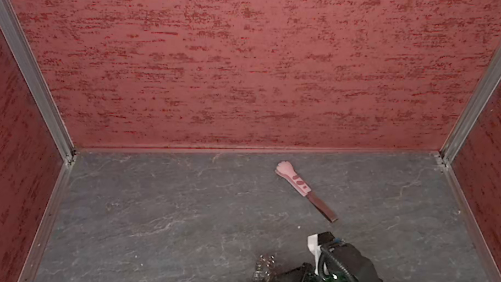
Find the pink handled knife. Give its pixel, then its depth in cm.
(284, 169), 115.1 cm
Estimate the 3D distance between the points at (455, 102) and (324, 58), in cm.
42.8
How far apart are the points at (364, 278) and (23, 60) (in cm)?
95.5
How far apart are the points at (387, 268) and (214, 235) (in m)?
0.444
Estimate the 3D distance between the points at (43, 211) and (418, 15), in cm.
111.0
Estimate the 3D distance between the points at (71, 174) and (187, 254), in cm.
47.3
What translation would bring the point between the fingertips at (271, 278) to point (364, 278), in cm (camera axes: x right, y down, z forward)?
12.2, -4.4, -19.5
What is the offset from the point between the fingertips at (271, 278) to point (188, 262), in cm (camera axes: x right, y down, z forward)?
-19.0, 0.7, 20.8
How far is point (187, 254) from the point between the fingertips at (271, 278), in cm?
29.8
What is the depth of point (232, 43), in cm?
98.5
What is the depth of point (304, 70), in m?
1.043
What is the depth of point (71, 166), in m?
1.232
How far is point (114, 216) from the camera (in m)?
1.081
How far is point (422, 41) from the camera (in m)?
0.991
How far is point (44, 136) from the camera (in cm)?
115.9
